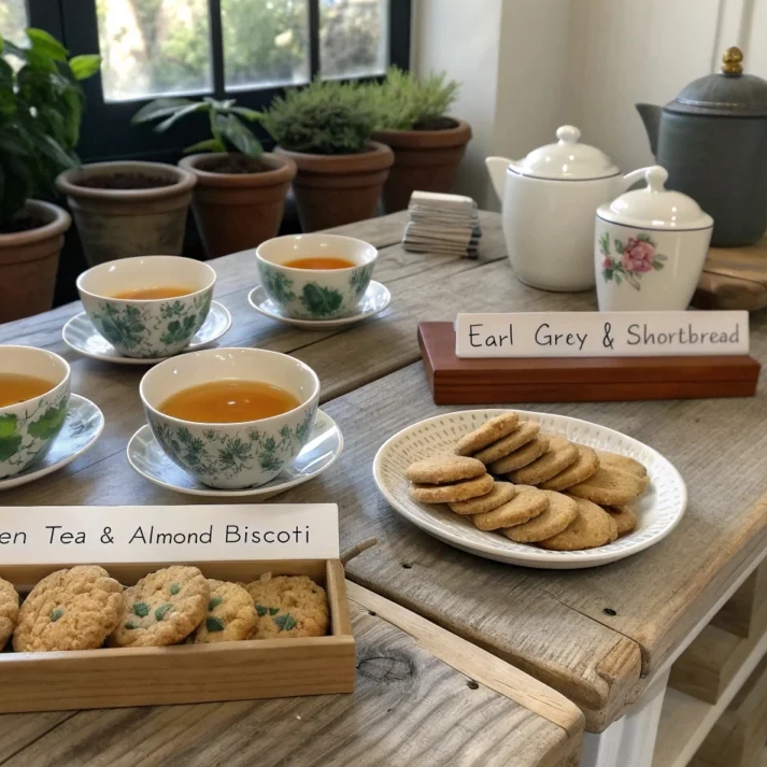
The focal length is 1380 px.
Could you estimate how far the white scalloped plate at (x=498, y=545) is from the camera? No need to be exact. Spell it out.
thirty-five inches
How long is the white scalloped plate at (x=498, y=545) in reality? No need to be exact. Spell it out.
eight inches
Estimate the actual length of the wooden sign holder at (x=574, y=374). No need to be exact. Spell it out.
eleven inches
